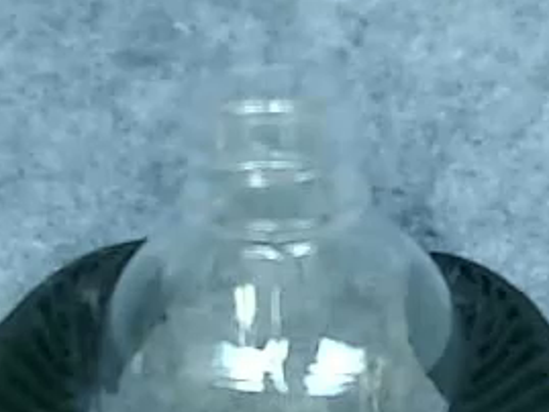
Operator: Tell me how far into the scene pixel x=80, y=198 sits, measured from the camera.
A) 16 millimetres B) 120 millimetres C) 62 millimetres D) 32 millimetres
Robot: B
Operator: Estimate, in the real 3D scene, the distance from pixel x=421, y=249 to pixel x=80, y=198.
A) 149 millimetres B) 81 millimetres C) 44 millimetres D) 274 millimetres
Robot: C
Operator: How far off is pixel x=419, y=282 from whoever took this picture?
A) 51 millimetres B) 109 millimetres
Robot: B
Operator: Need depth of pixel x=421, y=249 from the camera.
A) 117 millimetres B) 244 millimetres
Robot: A
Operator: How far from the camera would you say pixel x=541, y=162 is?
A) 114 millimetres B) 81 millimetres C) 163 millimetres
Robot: A
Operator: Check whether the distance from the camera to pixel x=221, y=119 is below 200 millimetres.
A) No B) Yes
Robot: B
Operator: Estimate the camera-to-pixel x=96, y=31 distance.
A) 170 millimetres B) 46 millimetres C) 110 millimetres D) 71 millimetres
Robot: C
